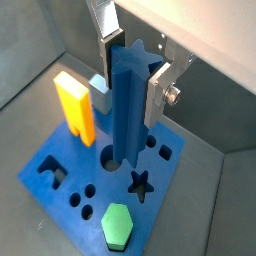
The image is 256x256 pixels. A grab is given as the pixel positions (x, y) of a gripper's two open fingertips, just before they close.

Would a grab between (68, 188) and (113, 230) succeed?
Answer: No

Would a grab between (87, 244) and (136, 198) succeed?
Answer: Yes

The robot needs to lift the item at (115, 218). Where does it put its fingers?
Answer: [[95, 228], [138, 227]]

